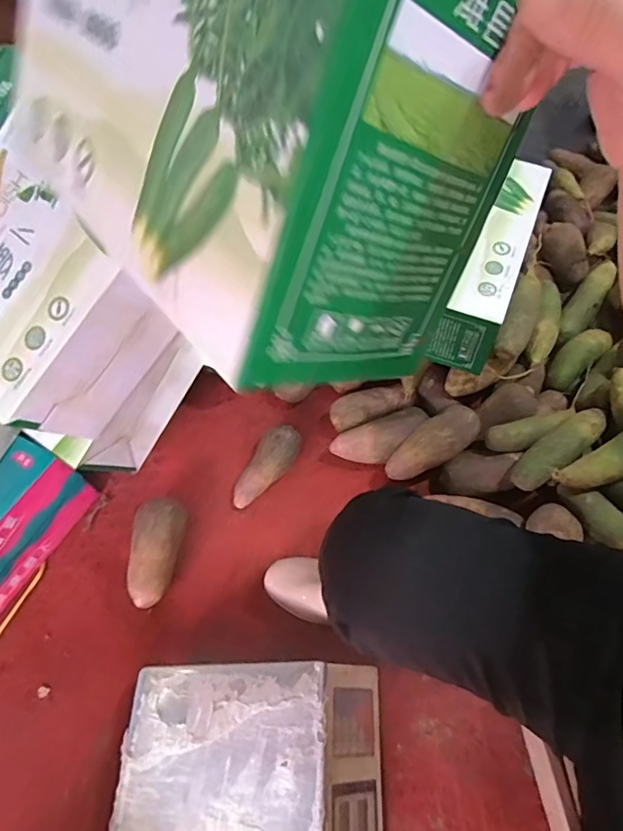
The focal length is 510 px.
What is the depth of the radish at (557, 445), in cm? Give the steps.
Edges: (512, 485), (604, 413)
Real size ≈ 18.1 cm
Size in the image = √((604 - 512)² + (485 - 413)²) = 117 px
Depth = focal length × real size / size in the image = 510 × 18.1 / 117 = 78.9 cm
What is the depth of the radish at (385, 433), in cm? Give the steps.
Edges: (330, 453), (429, 416)
Real size ≈ 17.9 cm
Size in the image = √((429 - 330)² + (453 - 416)²) = 106 px
Depth = focal length × real size / size in the image = 510 × 17.9 / 106 = 86.1 cm
